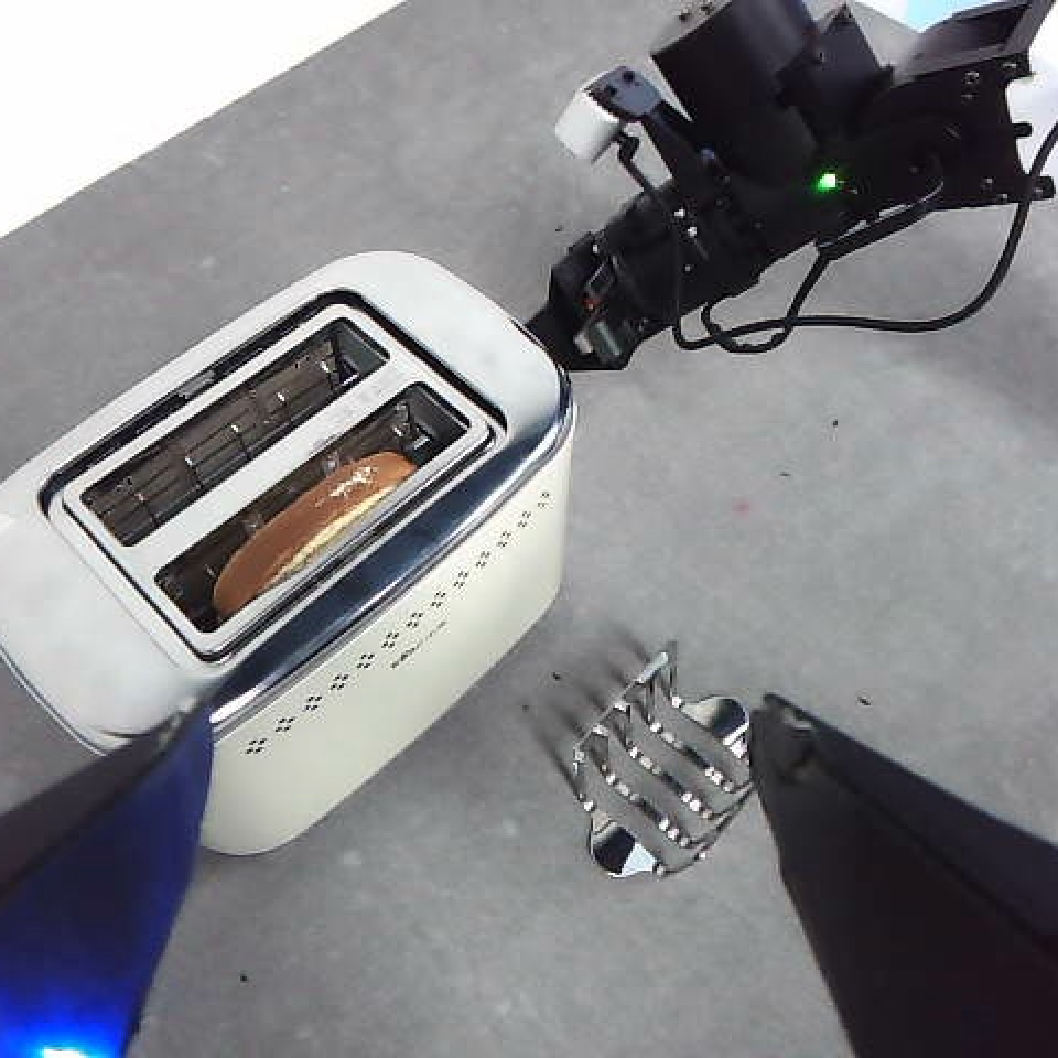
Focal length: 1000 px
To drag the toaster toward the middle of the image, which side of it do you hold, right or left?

right

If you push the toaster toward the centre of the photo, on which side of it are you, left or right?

left

